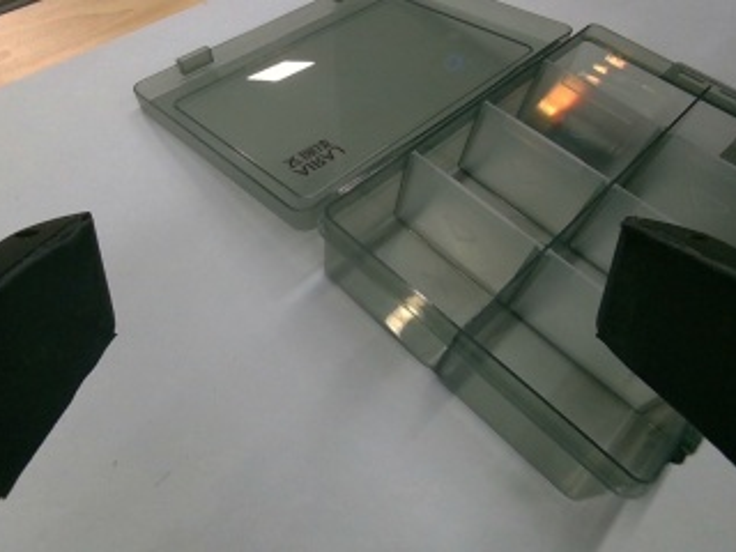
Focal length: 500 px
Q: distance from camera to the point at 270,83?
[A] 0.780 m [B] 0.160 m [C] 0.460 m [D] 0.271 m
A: [D] 0.271 m
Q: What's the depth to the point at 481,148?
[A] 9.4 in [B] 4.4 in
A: [A] 9.4 in
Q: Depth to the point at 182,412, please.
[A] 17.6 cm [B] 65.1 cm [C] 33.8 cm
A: [A] 17.6 cm
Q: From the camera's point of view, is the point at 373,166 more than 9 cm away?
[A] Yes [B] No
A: [A] Yes
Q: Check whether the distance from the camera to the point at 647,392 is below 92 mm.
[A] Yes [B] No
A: [B] No
